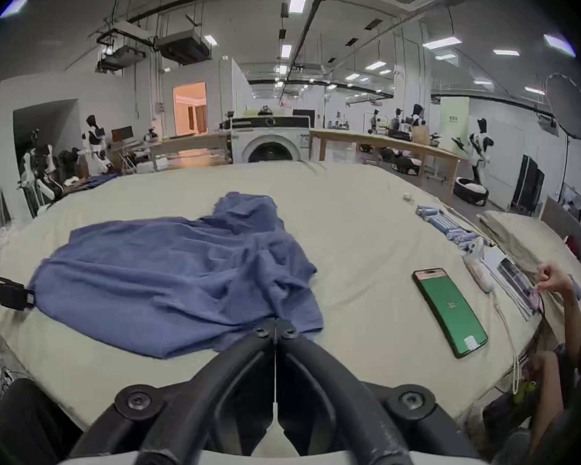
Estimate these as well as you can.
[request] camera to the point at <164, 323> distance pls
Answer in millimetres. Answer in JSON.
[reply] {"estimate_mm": 179}
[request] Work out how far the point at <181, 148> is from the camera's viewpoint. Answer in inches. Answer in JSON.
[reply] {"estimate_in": 53.0}
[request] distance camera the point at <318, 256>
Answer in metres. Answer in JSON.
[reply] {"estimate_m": 0.323}
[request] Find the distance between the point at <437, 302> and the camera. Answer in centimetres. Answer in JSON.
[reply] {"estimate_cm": 21.8}
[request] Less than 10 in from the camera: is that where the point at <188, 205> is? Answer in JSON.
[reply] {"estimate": false}
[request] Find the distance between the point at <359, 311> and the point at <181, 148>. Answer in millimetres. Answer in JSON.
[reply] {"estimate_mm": 1678}
